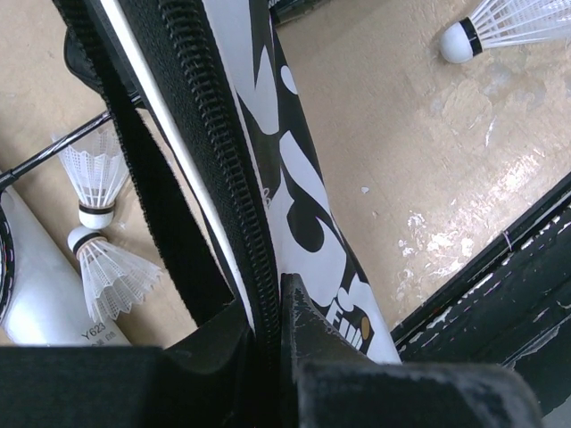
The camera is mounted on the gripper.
1. Depth of the surface at (239, 233) from the viewer? (in inches) Number only.
3.5
2. please estimate depth for the surface at (155, 287)
(in inches) Number only.
13.4
3. depth of the surface at (220, 335)
(in inches) Number only.
3.5
4. What's the z-distance of the surface at (153, 349) from the camera? (in inches) Number only.
1.4
